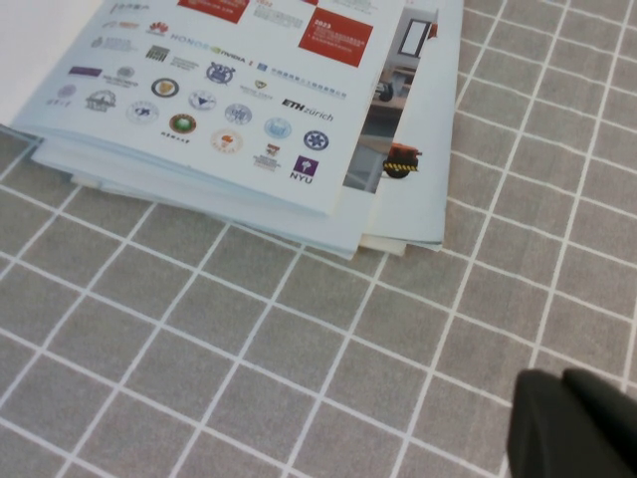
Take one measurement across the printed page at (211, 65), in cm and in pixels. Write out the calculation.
Actual size ≈ 20.2 cm
Edges: (85, 30), (367, 108)
Size in pixels = √((367 − 85)² + (108 − 30)²) = 293 px
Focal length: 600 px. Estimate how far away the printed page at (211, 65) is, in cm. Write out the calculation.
Distance = focal length × actual size ÷ size in pixels = 600 × 20.2 ÷ 293 = 41.4 cm
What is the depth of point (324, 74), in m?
0.422
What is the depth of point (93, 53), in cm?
40.8
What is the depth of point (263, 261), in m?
0.356
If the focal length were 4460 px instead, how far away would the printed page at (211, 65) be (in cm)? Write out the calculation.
Distance = focal length × actual size ÷ size in pixels = 4460 × 20.2 ÷ 293 = 307.5 cm
